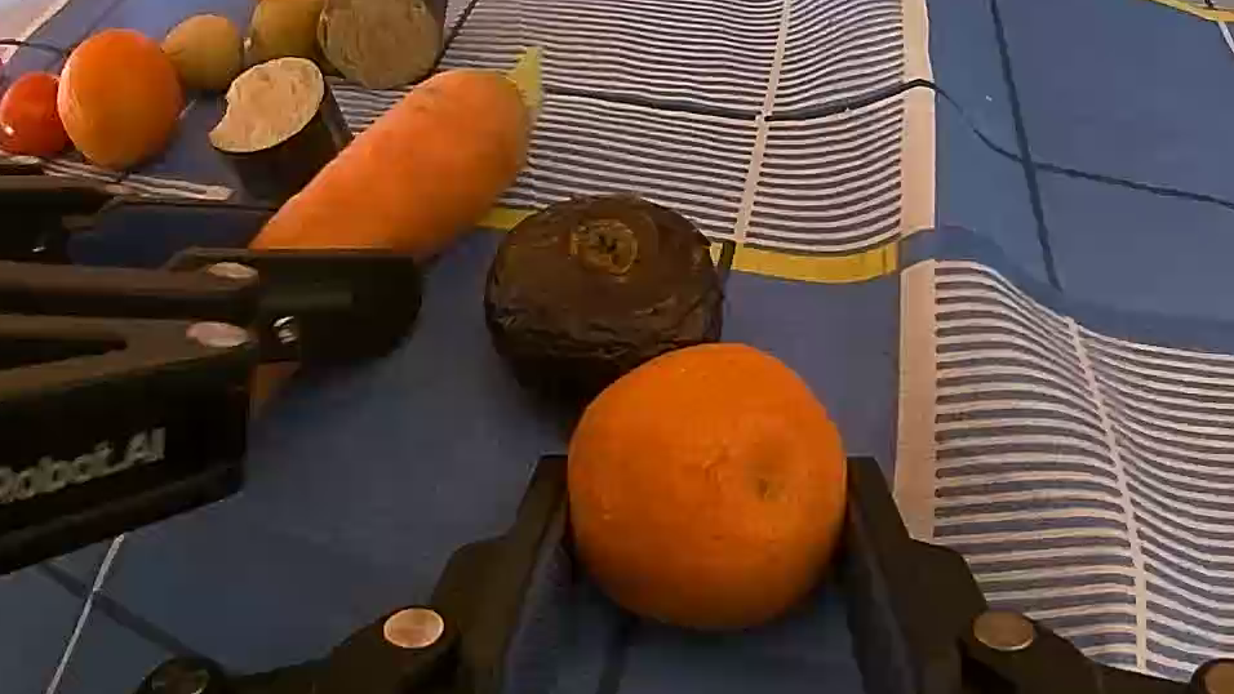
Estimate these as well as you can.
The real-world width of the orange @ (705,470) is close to 38 mm.
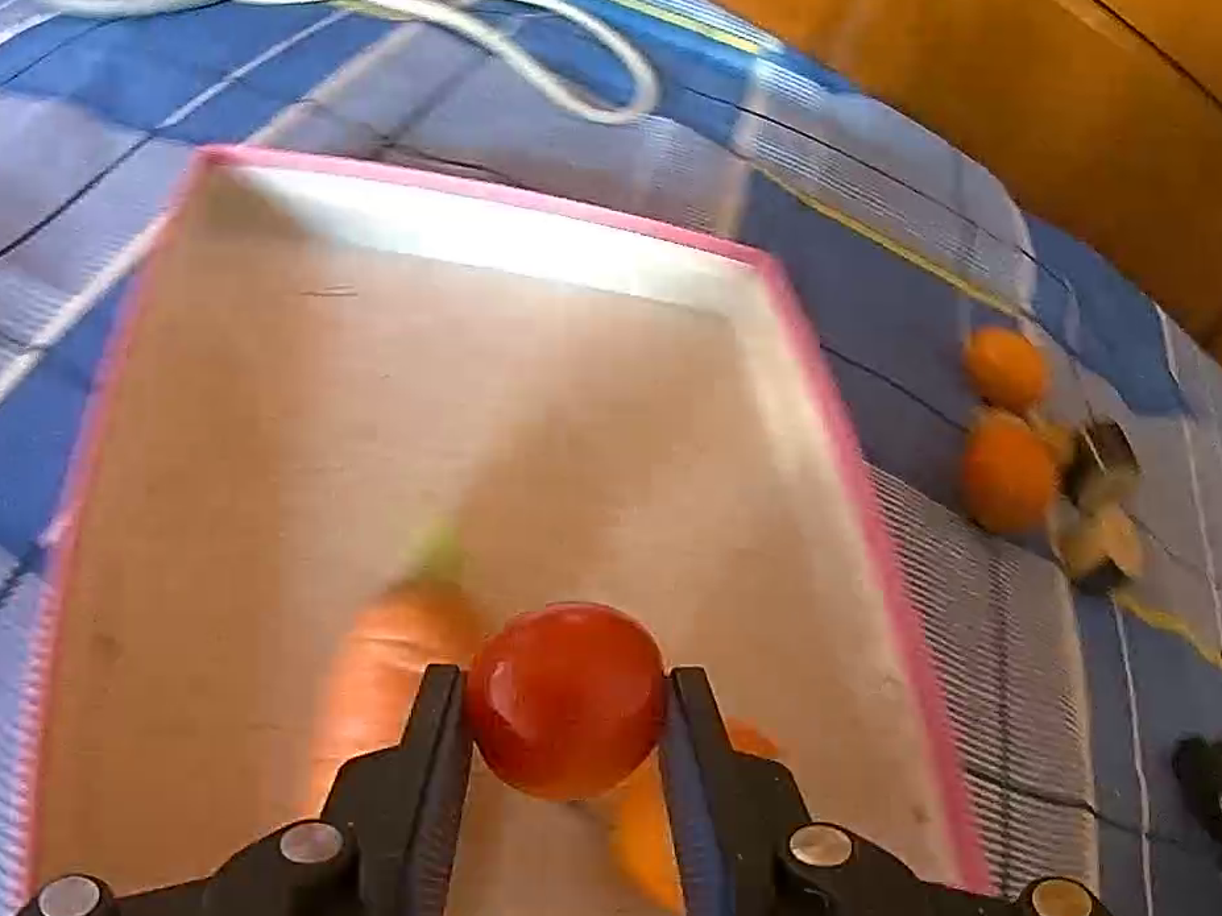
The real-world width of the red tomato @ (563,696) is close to 28 mm.
